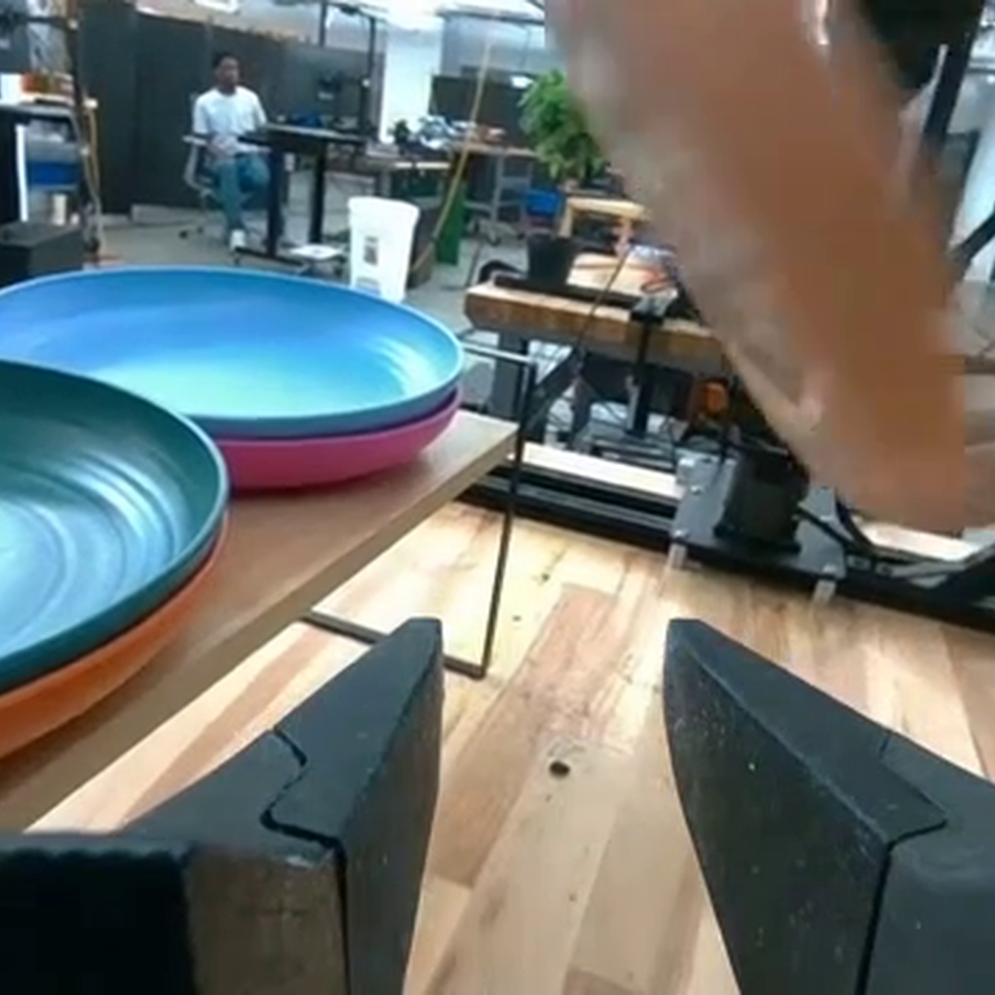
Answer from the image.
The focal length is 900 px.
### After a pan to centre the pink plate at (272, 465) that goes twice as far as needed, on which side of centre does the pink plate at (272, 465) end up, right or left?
right

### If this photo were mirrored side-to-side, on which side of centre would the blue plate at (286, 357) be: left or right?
right

